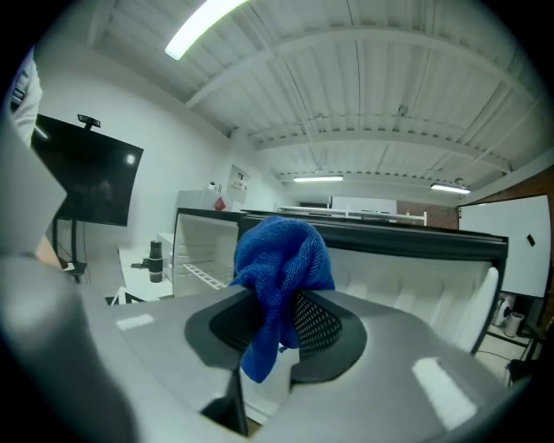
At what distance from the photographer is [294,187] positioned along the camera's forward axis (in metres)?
4.166

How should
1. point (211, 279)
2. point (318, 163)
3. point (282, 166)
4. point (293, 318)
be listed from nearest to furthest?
point (293, 318) → point (211, 279) → point (318, 163) → point (282, 166)

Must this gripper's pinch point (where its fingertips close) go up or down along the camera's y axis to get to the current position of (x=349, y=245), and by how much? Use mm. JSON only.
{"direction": "up", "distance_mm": 24}

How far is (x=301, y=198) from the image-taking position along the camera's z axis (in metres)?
4.416

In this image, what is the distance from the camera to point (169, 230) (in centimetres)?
141.9

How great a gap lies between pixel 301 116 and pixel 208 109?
154.8 cm

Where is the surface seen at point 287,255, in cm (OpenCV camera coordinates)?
(0.6, 2.6, 9.1)

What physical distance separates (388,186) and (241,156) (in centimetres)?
368.2

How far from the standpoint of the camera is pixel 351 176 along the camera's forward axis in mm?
3147

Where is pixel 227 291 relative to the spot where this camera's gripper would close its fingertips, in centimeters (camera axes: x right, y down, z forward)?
(-2.9, -0.4, -2.7)

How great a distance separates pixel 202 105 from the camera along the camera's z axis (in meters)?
1.524

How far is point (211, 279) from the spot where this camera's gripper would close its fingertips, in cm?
38.0

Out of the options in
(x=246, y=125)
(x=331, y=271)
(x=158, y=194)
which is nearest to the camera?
(x=331, y=271)

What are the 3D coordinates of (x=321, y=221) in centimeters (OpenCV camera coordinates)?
(4.9, 0.4, 14.7)

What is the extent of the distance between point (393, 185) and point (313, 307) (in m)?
4.184

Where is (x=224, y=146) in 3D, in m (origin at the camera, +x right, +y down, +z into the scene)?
(-0.994, -1.307, 2.100)

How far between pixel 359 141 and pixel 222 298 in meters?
2.493

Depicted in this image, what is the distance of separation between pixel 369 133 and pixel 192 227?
2.521 m

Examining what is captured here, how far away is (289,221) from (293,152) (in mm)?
3089

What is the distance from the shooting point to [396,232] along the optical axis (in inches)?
4.26

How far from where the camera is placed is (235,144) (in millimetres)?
2109

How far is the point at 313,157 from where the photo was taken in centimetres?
280.6

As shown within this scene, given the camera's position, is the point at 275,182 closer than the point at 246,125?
No

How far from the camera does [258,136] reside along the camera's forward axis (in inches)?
93.23

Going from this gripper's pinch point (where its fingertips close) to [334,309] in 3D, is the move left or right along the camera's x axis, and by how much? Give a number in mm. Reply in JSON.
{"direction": "right", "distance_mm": 37}

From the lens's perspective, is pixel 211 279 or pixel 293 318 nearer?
pixel 293 318
